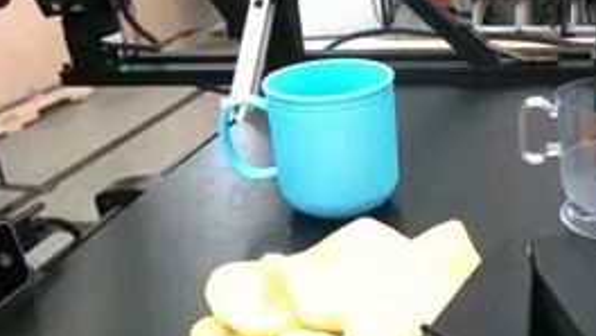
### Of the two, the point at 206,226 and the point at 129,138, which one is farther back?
point at 129,138

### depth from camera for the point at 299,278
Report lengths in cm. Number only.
37.9

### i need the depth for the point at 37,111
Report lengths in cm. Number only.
380.7

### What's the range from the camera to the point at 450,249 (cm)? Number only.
42.4

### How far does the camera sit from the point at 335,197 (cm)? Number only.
50.1

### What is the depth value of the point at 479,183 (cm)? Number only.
53.7

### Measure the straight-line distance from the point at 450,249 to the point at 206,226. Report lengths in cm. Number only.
19.1

